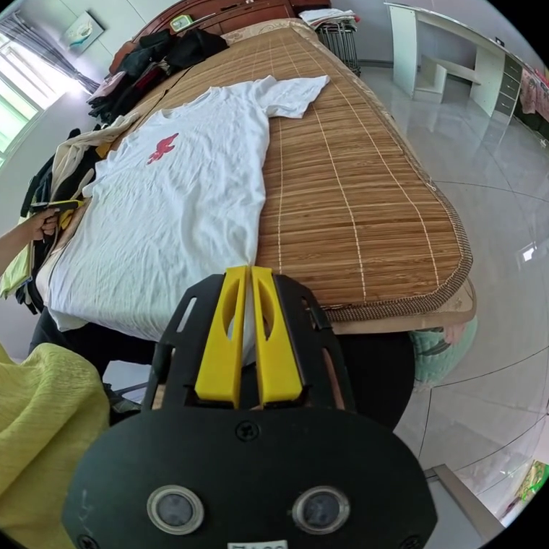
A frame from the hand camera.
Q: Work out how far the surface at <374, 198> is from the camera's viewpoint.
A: I'd estimate 19.3 centimeters.
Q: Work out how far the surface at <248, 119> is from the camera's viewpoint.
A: I'd estimate 32.3 centimeters.
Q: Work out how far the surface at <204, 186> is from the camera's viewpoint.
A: I'd estimate 28.2 centimeters.
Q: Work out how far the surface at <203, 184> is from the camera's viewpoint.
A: I'd estimate 28.5 centimeters.
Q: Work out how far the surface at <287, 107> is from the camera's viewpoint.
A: I'd estimate 30.4 centimeters.
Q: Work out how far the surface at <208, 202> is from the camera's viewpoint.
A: I'd estimate 25.4 centimeters.
